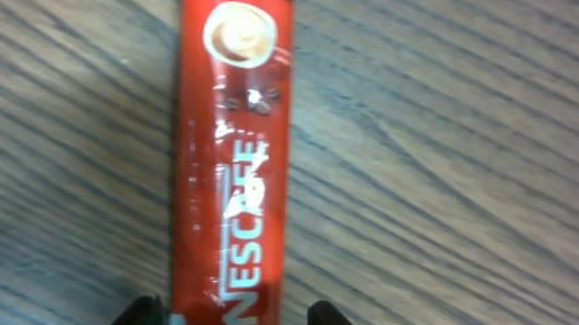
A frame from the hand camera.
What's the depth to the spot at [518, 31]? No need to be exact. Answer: Close to 14 cm.
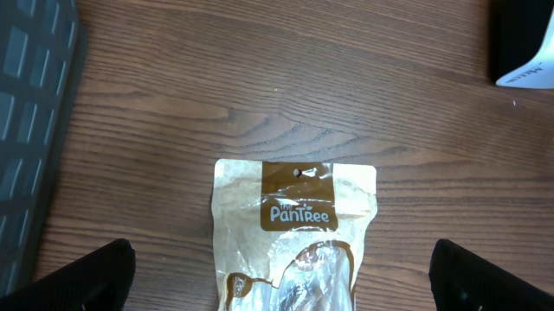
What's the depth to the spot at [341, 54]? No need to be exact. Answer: Close to 29 cm.
